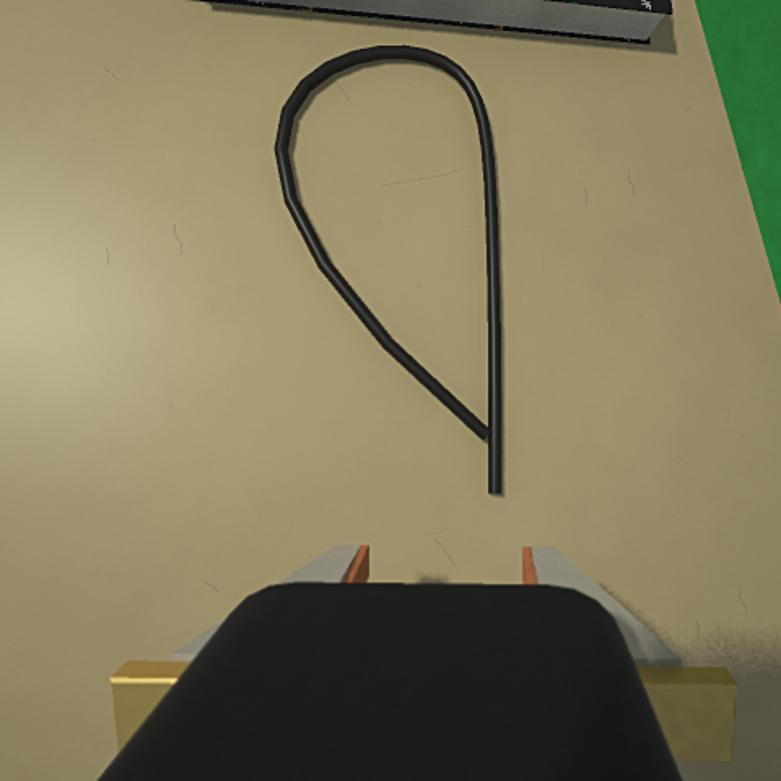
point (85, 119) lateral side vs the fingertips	Left.
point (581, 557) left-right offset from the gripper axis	Right by 5 cm.
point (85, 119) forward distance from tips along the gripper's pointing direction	7 cm.
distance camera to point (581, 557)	24 cm.
